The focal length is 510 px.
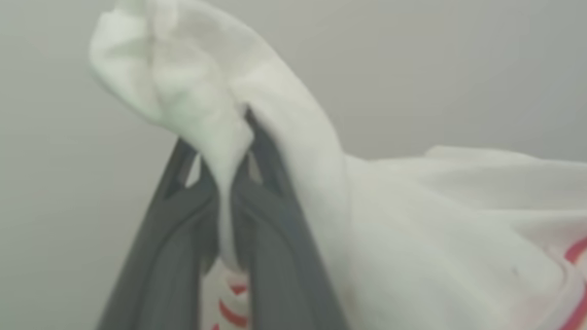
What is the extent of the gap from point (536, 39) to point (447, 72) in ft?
0.29

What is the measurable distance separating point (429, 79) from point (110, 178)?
12.08 inches

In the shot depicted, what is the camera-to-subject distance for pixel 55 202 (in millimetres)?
447

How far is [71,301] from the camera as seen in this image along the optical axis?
0.49 meters

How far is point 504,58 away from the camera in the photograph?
0.48 meters

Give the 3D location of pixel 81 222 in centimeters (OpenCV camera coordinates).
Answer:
(-19.4, 5.3, 46.1)

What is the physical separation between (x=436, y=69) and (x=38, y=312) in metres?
0.44

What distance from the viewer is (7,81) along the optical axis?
1.284 feet

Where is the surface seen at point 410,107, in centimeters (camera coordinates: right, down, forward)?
(10.9, -5.6, 48.8)

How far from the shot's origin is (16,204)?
1.441 feet

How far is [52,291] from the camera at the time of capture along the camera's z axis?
486mm

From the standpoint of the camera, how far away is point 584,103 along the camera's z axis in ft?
1.72

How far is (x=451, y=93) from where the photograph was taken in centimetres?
48.9

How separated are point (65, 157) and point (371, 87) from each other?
0.28 meters

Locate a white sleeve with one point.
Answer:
(195,60)
